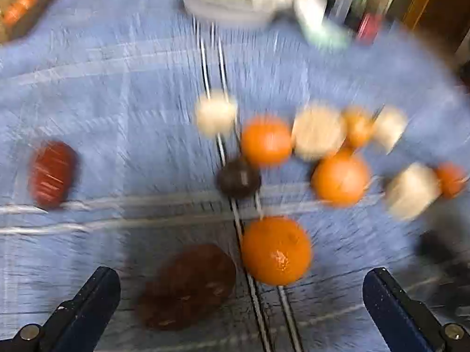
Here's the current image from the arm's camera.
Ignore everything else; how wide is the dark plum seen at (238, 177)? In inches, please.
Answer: 1.0in
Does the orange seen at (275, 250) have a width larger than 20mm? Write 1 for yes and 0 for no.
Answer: 1
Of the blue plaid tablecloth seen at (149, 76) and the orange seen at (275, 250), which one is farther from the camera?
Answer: the blue plaid tablecloth
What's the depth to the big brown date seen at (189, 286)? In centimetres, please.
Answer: 13.3cm
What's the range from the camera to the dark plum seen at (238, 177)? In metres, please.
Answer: 0.165m
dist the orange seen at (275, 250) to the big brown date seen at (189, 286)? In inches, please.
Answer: 1.8in
